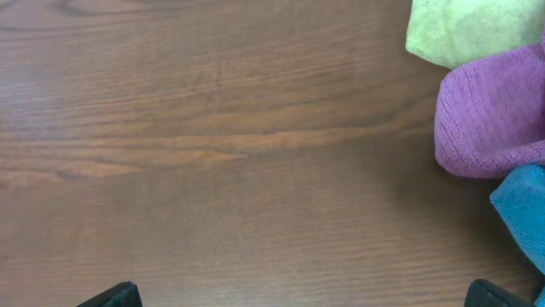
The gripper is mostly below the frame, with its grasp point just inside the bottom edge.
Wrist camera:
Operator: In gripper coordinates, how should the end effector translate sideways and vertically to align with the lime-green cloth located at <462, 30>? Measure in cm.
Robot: 14.1 to the right; 7.3 up
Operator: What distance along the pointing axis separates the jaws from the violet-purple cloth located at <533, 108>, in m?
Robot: 0.194
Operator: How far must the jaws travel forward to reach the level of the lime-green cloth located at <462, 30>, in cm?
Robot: 24.6
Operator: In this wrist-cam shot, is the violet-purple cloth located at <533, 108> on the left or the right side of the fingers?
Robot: right
